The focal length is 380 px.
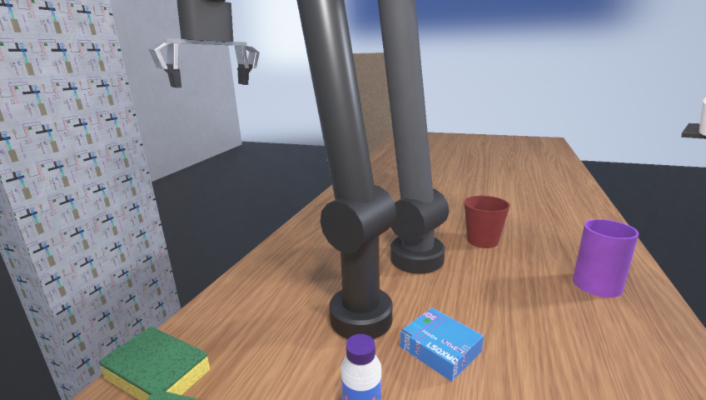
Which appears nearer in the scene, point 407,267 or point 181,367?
point 181,367

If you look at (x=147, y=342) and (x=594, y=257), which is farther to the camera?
(x=594, y=257)

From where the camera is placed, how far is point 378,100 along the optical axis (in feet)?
9.439

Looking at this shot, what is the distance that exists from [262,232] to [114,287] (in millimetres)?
1404

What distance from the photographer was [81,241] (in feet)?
4.142

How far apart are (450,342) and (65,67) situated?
4.435 feet

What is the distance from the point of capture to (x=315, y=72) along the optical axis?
17.33 inches

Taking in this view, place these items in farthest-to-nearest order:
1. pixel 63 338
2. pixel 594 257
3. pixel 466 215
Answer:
1. pixel 63 338
2. pixel 466 215
3. pixel 594 257

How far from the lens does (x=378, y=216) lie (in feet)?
1.579

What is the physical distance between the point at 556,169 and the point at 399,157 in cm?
83.6

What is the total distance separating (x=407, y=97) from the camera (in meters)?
0.610

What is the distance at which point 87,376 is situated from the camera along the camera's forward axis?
133.2 centimetres

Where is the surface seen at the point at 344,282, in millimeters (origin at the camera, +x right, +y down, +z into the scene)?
(-12, 114, 526)

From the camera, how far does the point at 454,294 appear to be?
0.623 meters

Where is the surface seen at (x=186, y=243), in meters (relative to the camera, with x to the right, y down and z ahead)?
(-1.166, 0.305, 2.640)

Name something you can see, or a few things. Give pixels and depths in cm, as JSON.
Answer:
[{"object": "mug", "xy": [604, 257], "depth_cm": 58.5}, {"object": "cup", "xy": [484, 222], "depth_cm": 73.5}, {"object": "box", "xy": [441, 342], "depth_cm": 48.2}, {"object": "bottle", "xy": [360, 370], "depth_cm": 37.8}]

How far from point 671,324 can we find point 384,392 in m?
0.433

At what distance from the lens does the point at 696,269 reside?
2.167 meters
